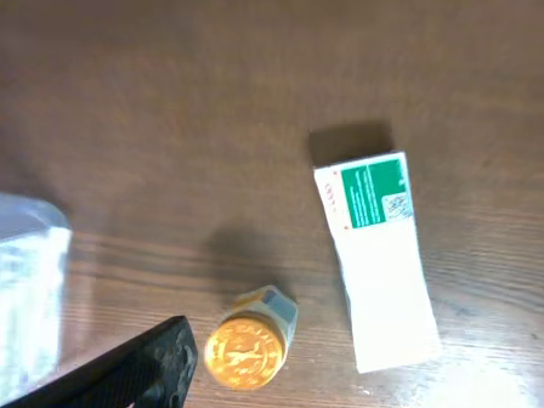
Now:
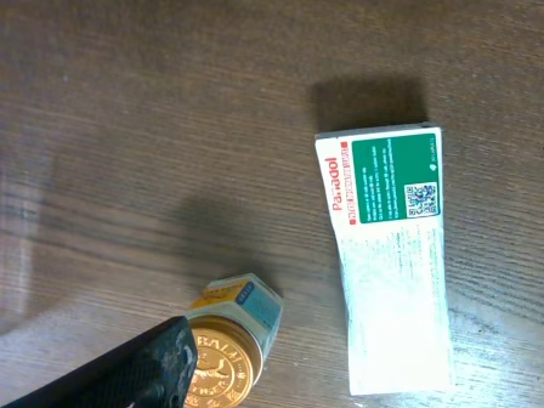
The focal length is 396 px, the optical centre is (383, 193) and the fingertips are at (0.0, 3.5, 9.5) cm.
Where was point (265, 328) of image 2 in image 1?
[286, 322]
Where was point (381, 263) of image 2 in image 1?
[371, 255]
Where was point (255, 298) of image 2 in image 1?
[276, 300]
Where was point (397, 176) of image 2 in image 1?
[376, 191]
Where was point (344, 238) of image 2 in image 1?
[340, 241]
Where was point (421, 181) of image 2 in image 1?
[394, 192]
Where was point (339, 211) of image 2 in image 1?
[336, 221]
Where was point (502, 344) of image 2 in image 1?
[478, 324]
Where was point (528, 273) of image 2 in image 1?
[489, 262]
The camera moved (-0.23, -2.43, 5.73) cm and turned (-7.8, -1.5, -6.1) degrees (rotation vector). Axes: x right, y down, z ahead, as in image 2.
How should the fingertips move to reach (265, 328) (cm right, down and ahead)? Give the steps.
In image 1: (286, 322)
Lens distortion: small
Without the rotation = (286, 322) rotated by (7.8, 1.5, 6.1) degrees = (290, 254)
Parallax in y = 254 − 328 = -74 px
Pixels from centre = 254 − 193 = 61 px
Depth = (focal length × move down − pixels from centre × move ahead) / parallax = (396 × (-2.43) − 61 × 5.73) / (-74) = (-962.28 − 349.53) / (-74) = -1311.81 / (-74) = 17.7 cm
Right of the camera = (x − centre x) × depth / focal length = (265 − 383) × 17.7 / 396 = -5.3 cm
Down from the camera = (y − centre y) × depth / focal length = (328 − 193) × 17.7 / 396 = 6.0 cm
Offset = (right, down, depth) − fingertips = (-5.3, 6.0, 17.7) − (0.0, 3.5, 9.5) = (-5.3, 2.5, 8.2) cm
Between the fingers? no
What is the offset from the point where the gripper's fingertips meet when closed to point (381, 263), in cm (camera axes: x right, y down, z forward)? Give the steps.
In image 1: (371, 255)
Lens distortion: small
Without the rotation = (371, 255) rotated by (7.8, 1.5, 6.1) degrees = (378, 200)
Parallax in y = 200 − 263 = -63 px
Pixels from centre = 200 − 193 = 7 px
Depth = (focal length × move down − pixels from centre × move ahead) / parallax = (396 × (-2.43) − 7 × 5.73) / (-63) = (-962.28 − 40.11) / (-63) = -1002.39 / (-63) = 15.9 cm
Right of the camera = (x − centre x) × depth / focal length = (381 − 383) × 15.9 / 396 = -0.1 cm
Down from the camera = (y − centre y) × depth / focal length = (263 − 193) × 15.9 / 396 = 2.8 cm
Offset = (right, down, depth) − fingertips = (-0.1, 2.8, 15.9) − (0.0, 3.5, 9.5) = (-0.1, -0.7, 6.4) cm
Between the fingers? no
